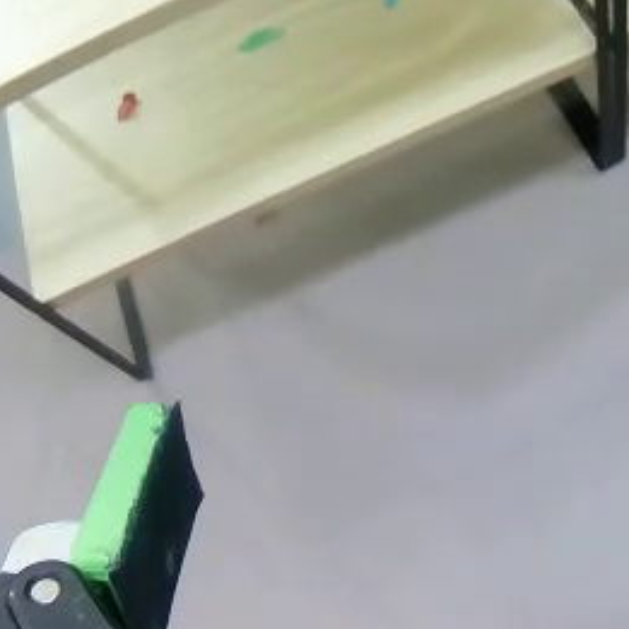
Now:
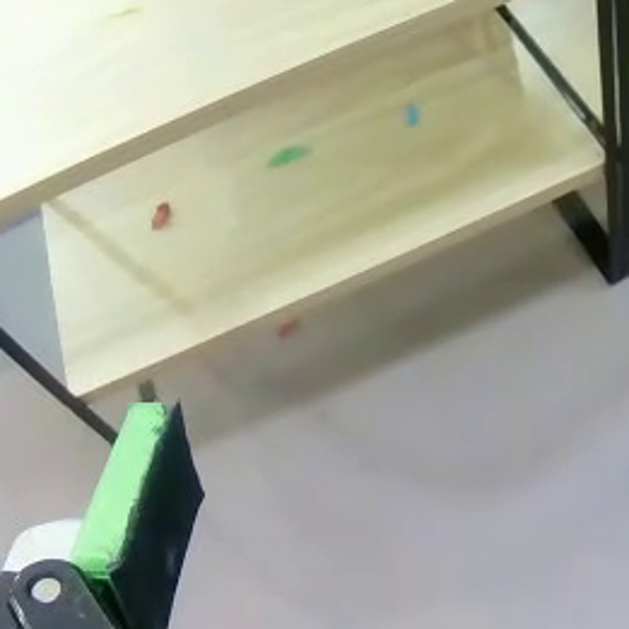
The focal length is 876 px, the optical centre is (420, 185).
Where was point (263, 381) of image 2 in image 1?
[241, 270]
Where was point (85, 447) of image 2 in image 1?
[62, 341]
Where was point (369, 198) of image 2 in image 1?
[346, 86]
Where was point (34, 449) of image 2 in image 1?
[12, 344]
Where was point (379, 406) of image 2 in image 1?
[360, 296]
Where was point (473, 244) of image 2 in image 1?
[459, 126]
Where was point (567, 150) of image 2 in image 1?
[557, 35]
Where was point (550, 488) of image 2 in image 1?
[534, 386]
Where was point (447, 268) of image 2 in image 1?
[431, 151]
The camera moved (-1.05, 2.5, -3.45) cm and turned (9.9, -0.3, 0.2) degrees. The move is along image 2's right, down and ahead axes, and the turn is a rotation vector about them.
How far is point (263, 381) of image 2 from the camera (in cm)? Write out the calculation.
In image 1: (241, 270)
Lens distortion: too large to triangulate
Depth by eye ≈ 70.8 cm
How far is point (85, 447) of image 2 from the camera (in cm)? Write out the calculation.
In image 1: (62, 341)
Lens distortion: too large to triangulate
Depth by eye ≈ 69.6 cm
